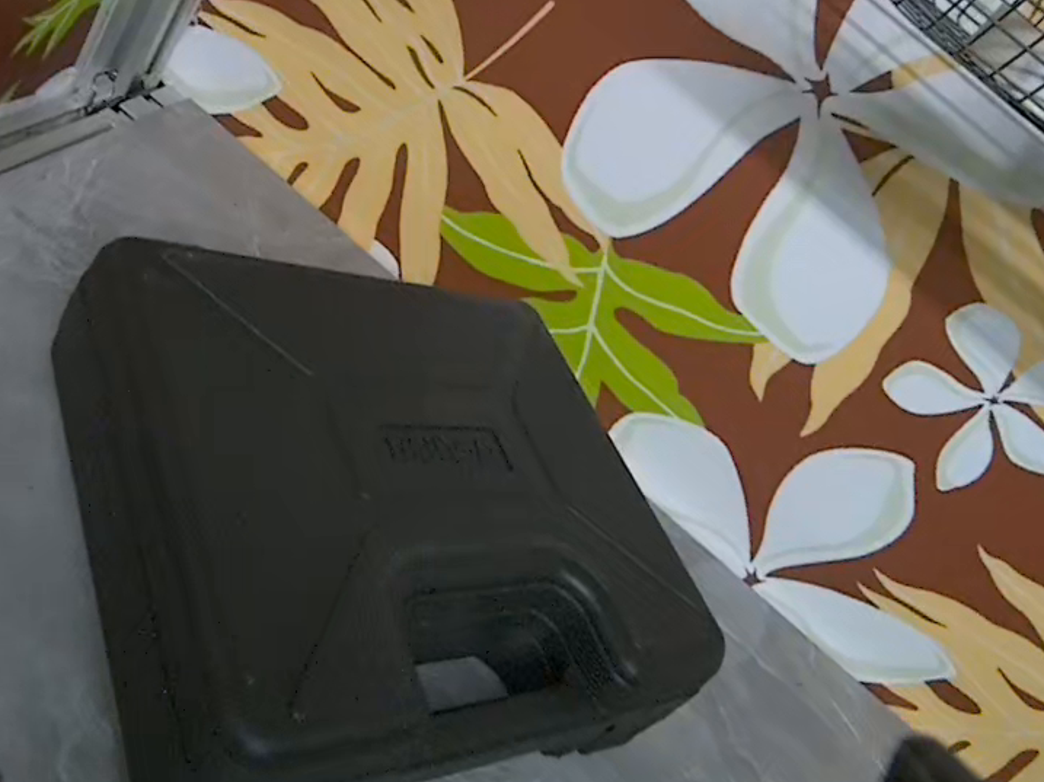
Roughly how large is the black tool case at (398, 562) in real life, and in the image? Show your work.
Real size ≈ 17.9 cm
Edge pixels: (346, 274), (437, 774)
Apparent size = √((437 - 346)² + (774 - 274)²) = 508 px
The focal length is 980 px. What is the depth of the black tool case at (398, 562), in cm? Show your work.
Depth = focal length × real size / apparent size = 980 × 17.9 / 508 = 34.5 cm
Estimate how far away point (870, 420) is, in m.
0.53
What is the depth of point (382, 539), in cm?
31.9
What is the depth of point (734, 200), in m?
0.52
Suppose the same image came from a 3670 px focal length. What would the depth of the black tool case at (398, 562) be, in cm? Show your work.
Depth = focal length × real size / apparent size = 3670 × 17.9 / 508 = 129.3 cm
